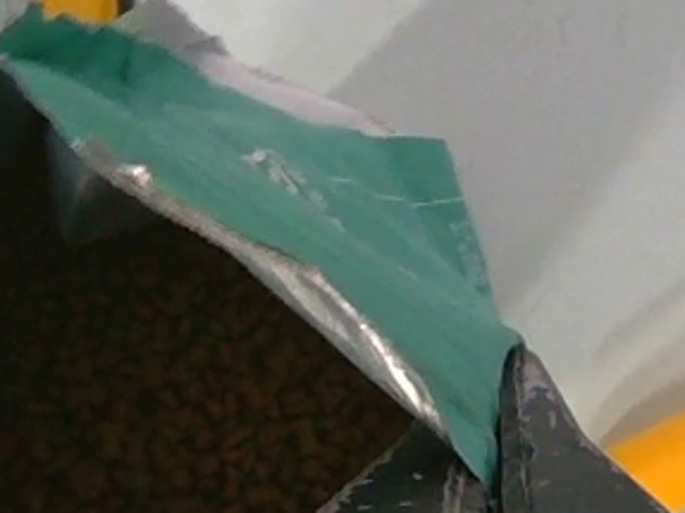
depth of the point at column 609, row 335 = 47.6 cm.
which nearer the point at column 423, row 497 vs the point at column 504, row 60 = The point at column 423, row 497.
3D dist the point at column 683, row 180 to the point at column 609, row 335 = 8.5 cm.
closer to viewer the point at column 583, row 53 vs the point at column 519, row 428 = The point at column 519, row 428.
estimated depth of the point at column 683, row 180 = 48.3 cm.
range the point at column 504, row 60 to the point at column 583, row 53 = 3.9 cm.
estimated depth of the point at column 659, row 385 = 47.2 cm.
